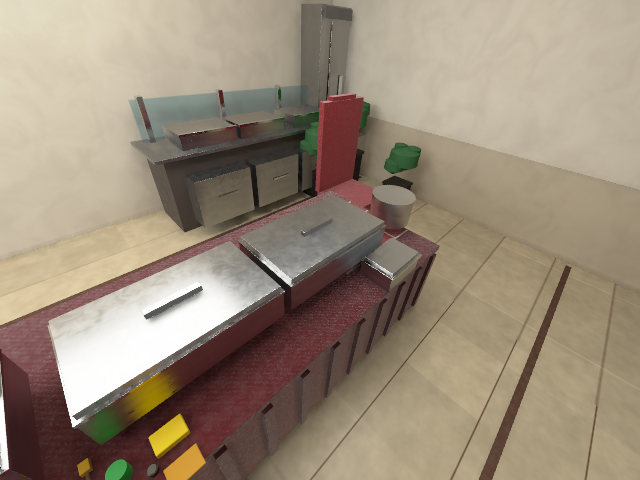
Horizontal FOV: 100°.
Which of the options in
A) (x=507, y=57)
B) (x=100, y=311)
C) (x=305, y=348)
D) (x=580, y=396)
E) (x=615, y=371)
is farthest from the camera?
(x=507, y=57)

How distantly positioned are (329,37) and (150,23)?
2358 mm

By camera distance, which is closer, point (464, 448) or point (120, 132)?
point (464, 448)

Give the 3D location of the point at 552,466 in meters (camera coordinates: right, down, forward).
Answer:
(1.502, 1.463, 1.744)

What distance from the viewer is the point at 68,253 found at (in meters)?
3.06

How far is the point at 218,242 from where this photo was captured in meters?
2.17

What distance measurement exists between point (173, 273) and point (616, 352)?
3682mm

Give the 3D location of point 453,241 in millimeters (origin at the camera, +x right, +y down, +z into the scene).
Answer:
(1803, 20, 3646)

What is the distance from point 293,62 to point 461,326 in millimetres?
4368

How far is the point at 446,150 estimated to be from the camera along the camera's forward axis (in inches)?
153.91

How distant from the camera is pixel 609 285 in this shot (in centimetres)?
312.6

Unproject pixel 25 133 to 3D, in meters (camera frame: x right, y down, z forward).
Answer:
(-2.856, -1.033, 2.618)

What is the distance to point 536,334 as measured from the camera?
99.93 inches

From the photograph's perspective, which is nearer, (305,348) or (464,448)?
(305,348)

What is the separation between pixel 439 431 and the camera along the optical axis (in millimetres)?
1865

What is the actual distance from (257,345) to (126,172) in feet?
10.28

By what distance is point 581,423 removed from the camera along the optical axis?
76.93 inches

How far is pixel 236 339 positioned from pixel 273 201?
2760 mm

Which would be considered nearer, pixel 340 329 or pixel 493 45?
pixel 340 329

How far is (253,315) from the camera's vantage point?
4.318 ft

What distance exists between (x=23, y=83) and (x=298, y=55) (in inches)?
130.79

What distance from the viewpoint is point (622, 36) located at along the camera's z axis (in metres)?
2.44

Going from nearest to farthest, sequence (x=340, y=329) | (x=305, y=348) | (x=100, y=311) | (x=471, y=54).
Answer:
(x=100, y=311), (x=305, y=348), (x=340, y=329), (x=471, y=54)
